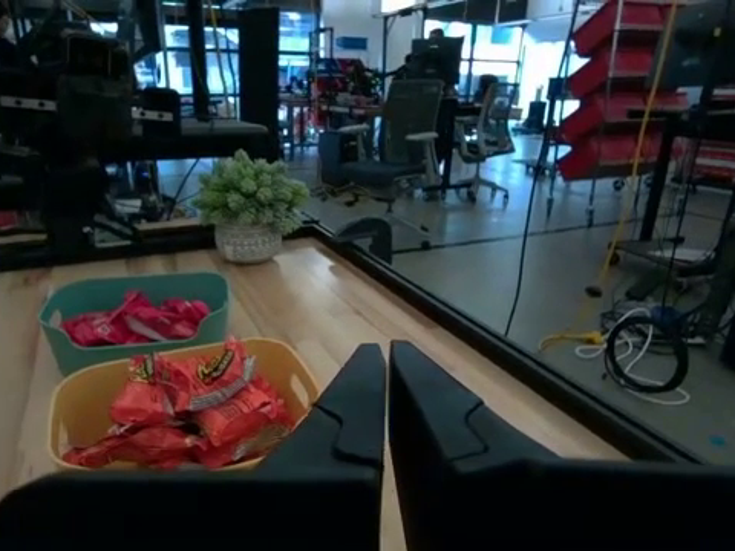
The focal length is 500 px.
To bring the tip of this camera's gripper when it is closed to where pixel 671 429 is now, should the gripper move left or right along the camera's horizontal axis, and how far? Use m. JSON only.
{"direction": "right", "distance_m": 1.021}

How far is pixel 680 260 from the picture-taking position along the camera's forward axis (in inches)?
115.83

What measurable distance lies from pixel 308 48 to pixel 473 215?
6.966ft

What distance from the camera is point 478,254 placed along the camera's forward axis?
342.3 cm

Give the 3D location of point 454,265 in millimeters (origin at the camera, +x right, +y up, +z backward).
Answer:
(538, 62, -3205)

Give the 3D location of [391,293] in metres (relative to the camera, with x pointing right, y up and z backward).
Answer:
(0.028, -0.022, -0.614)

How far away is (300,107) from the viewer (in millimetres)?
4598

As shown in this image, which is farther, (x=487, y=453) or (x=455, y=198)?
(x=455, y=198)

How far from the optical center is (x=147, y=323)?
16.08 inches

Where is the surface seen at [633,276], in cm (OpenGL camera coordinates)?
(159.0, -0.6, -312.5)

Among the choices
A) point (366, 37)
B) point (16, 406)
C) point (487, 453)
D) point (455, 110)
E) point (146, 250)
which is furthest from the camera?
point (366, 37)

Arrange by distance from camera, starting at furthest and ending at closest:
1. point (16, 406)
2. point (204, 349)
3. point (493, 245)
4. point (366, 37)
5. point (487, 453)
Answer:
point (366, 37)
point (493, 245)
point (16, 406)
point (204, 349)
point (487, 453)

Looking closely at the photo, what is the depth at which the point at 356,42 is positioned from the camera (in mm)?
4568

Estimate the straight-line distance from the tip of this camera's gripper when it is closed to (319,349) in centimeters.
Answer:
37.1

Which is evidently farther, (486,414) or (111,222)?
(111,222)

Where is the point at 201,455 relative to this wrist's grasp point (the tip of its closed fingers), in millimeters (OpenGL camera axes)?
(-96, -83, -165)

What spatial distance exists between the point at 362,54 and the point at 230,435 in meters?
4.831

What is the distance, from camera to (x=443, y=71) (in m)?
4.016

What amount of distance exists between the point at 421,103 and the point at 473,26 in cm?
138.9

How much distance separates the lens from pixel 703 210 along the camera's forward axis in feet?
13.086

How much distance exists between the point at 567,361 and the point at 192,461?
2091 millimetres

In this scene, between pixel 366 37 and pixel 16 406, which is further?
pixel 366 37

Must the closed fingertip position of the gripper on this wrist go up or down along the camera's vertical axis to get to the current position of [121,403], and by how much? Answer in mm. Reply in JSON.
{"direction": "down", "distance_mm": 54}

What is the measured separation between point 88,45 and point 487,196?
15.728 feet

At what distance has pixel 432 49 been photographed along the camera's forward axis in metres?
3.954

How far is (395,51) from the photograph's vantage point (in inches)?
182.30

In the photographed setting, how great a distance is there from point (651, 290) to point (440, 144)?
6.342ft
